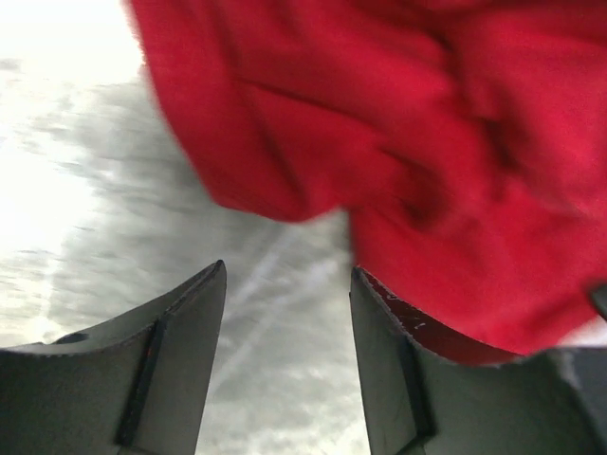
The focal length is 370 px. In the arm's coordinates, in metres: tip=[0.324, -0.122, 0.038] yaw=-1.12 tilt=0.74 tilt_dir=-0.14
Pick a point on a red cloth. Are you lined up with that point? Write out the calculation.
Red cloth: pixel (446, 120)
Going straight down, the gripper lands at: (266, 255)
Error right in the image ≈ 0.048 m
Error up in the image ≈ 0.059 m
Image right, in the arm's axes = (cos(yaw), sin(yaw)) = (cos(-1.12), sin(-1.12)) = (0.436, -0.900)
Image up, in the arm's axes = (-sin(yaw), cos(yaw)) = (0.900, 0.436)
Move = error right × image right + error up × image up = 0.048 × (0.436, -0.900) + 0.059 × (0.900, 0.436) = (0.074, -0.017) m
Goal = tip + move = (0.324, -0.122) + (0.074, -0.017) = (0.398, -0.139) m
Length of the move = √(0.074² + (-0.017)²) = 0.076 m
Lined up (within 0.02 m)? 0.076 ≥ 0.02, so no
